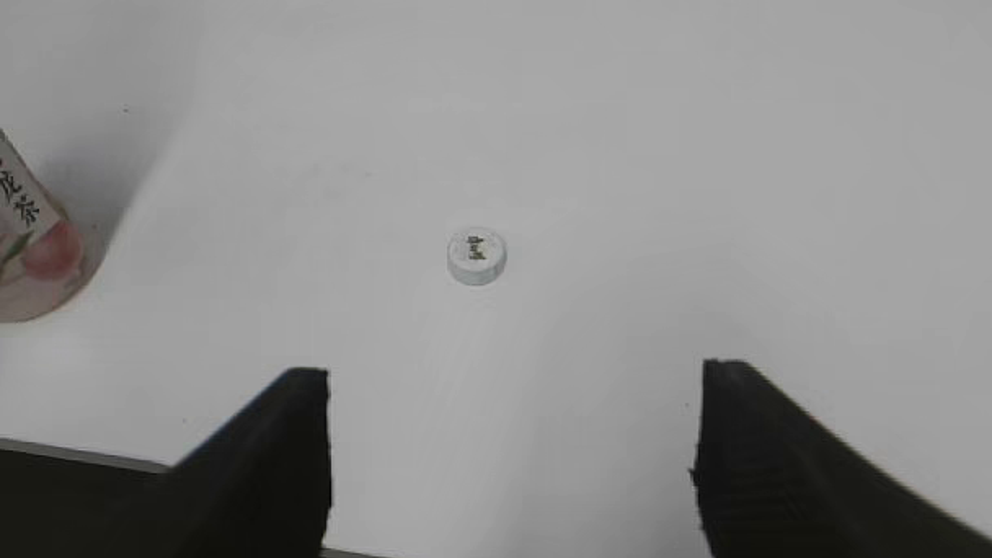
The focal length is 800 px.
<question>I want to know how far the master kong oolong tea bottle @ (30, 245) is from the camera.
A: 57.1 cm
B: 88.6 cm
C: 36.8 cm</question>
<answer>C</answer>
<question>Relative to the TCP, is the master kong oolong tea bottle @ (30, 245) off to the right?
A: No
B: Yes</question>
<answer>A</answer>
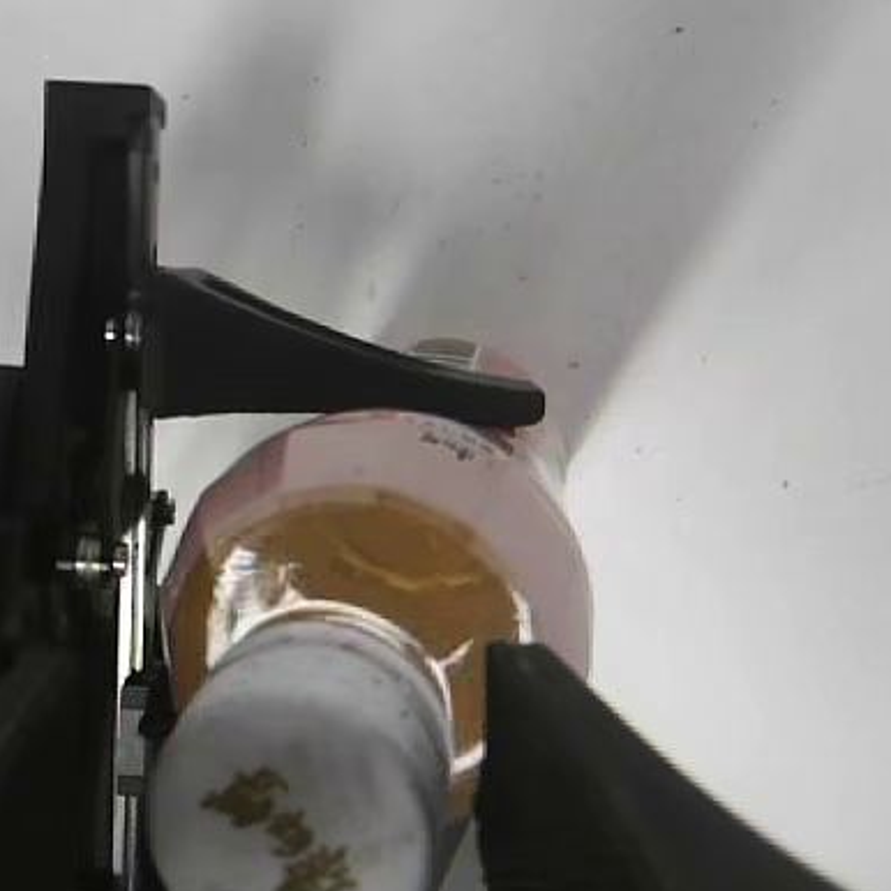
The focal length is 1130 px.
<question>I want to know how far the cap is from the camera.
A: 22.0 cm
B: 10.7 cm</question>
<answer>B</answer>
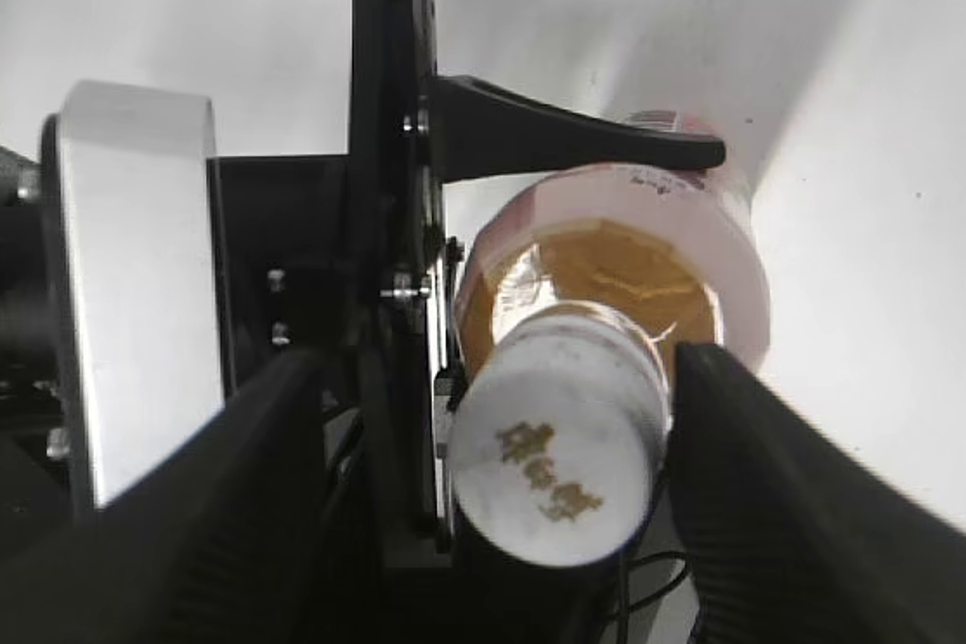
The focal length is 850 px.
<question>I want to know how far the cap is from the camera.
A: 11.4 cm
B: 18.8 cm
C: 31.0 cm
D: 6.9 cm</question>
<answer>A</answer>
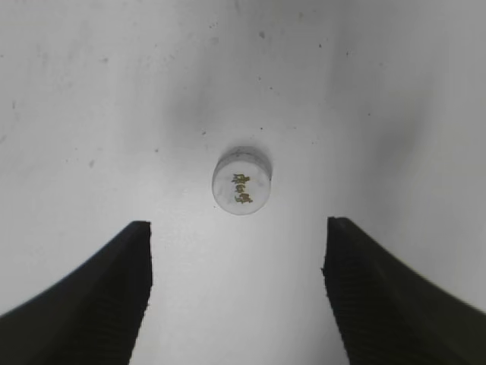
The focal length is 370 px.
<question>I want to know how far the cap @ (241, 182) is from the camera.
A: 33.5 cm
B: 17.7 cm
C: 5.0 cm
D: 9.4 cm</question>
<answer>B</answer>
